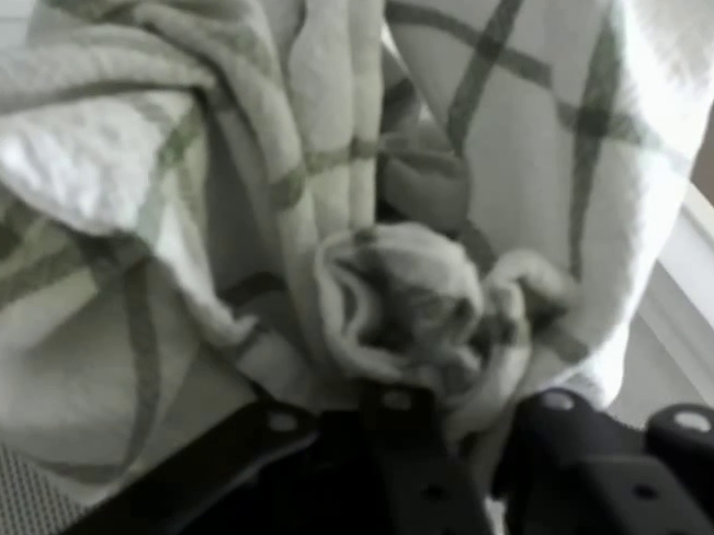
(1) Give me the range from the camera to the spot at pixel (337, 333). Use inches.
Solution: Looks like 5.2 in.
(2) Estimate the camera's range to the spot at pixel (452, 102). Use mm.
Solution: It's roughly 143 mm from the lens.
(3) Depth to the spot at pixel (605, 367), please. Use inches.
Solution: Estimated at 5.6 in.
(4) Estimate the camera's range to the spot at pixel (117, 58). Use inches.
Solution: About 5.0 in.
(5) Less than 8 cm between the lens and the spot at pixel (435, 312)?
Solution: No.
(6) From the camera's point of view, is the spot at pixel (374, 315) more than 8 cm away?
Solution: Yes.
